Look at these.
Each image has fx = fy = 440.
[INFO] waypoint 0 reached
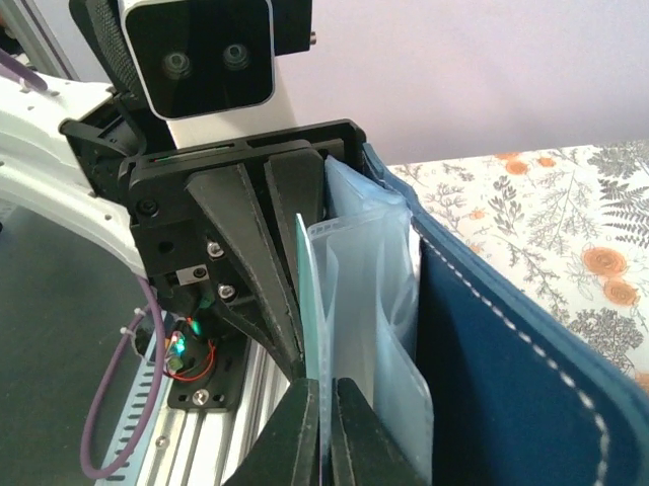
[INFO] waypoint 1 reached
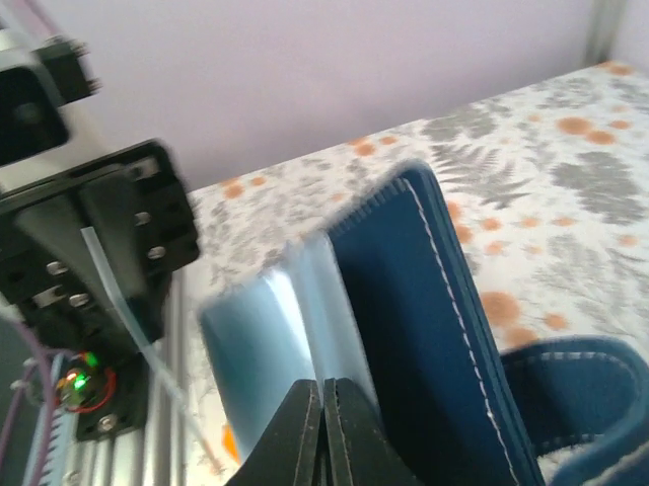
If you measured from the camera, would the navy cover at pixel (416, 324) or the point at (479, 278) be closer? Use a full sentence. For the navy cover at pixel (416, 324) versus the point at (479, 278), closer to the camera is the navy cover at pixel (416, 324).
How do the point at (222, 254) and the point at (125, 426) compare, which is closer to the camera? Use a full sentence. In the comparison between the point at (222, 254) and the point at (125, 426), the closer to the camera is the point at (125, 426).
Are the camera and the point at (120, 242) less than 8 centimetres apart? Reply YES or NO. NO
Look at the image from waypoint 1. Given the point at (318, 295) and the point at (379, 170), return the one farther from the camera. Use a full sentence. Depth comparison of the point at (318, 295) and the point at (379, 170): the farther is the point at (379, 170).
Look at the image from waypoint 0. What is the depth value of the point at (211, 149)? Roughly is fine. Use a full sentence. The camera's distance to the point at (211, 149) comes out to 17 centimetres.
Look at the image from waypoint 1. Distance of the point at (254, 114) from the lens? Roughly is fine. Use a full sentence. From the look of it, the point at (254, 114) is 66 centimetres from the camera.
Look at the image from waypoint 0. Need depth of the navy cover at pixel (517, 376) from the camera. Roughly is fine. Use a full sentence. The camera sees the navy cover at pixel (517, 376) at a depth of 7 centimetres.
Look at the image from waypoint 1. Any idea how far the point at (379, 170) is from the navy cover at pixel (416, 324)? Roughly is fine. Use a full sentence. The point at (379, 170) and the navy cover at pixel (416, 324) sit about 53 centimetres from each other.
